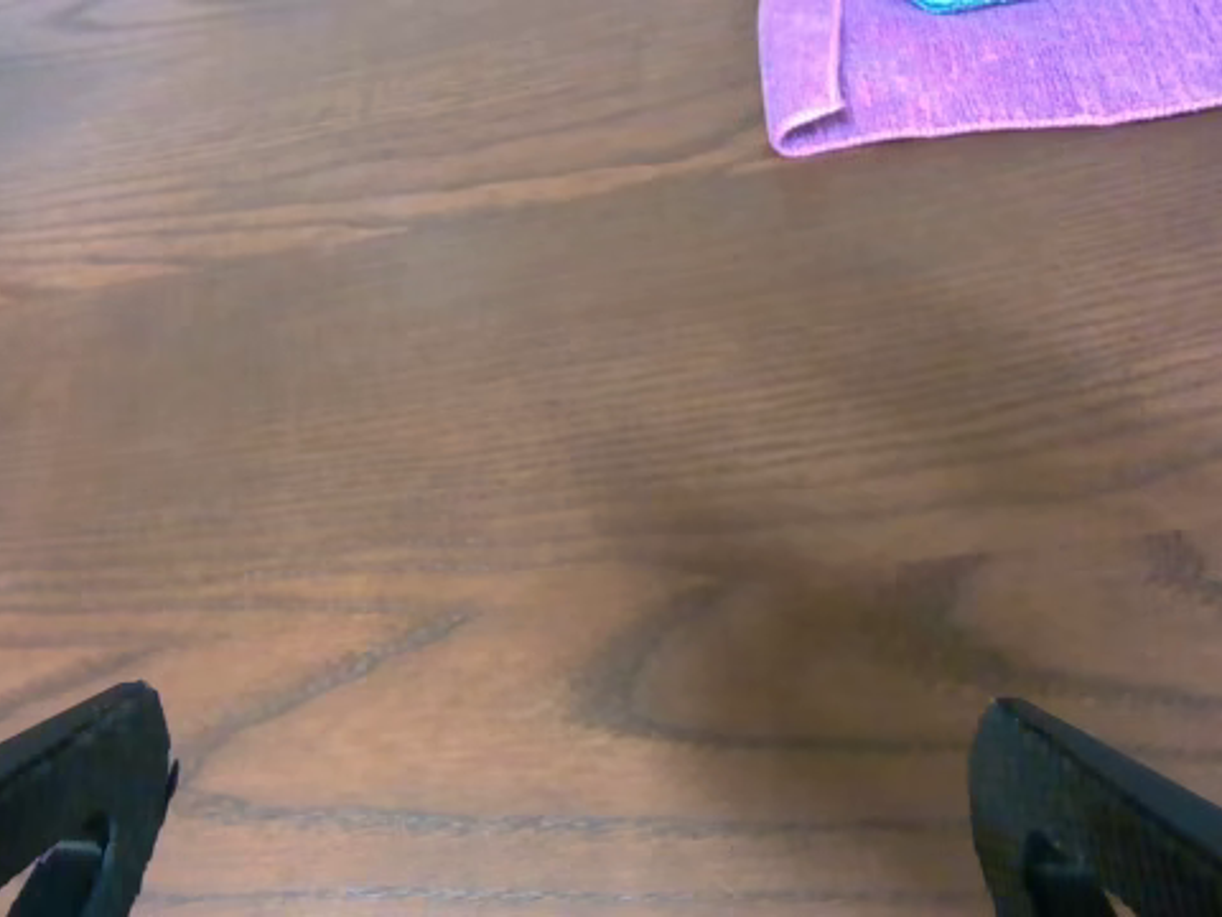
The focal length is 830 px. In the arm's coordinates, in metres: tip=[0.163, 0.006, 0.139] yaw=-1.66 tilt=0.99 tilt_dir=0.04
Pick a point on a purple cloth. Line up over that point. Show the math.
Purple cloth: pixel (884, 72)
Where the gripper would land: (678, 871)
Offset right in the image ≈ 0.110 m
Offset up in the image ≈ 0.300 m
Image right, in the arm's axes = (cos(yaw), sin(yaw)) = (cos(-1.66), sin(-1.66)) = (-0.089, -0.996)
Image up, in the arm's axes = (-sin(yaw), cos(yaw)) = (0.996, -0.089)
Move = offset right * image right + offset up * image up = 0.110 * (-0.089, -0.996) + 0.300 * (0.996, -0.089) = (0.289, -0.136) m
Goal = tip + move = (0.163, 0.006) + (0.289, -0.136) = (0.452, -0.130) m
Length of the move = sqrt(0.289^2 + (-0.136)^2) = 0.319 m
Lined up to begin with (within 0.02 m)? 0.319 >= 0.02, so no
